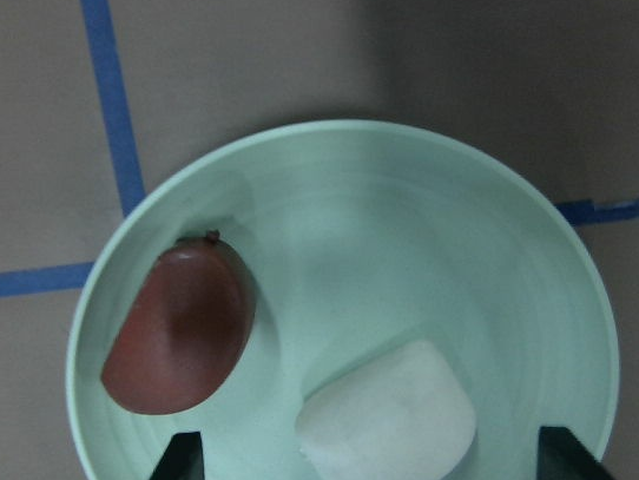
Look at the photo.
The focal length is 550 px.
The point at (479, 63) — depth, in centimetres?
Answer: ~20.0 cm
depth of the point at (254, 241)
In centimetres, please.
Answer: ~20.5 cm
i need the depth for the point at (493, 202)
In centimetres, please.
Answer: ~19.0 cm
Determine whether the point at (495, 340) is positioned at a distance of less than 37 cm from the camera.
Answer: Yes
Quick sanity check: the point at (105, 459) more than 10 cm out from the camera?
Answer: Yes
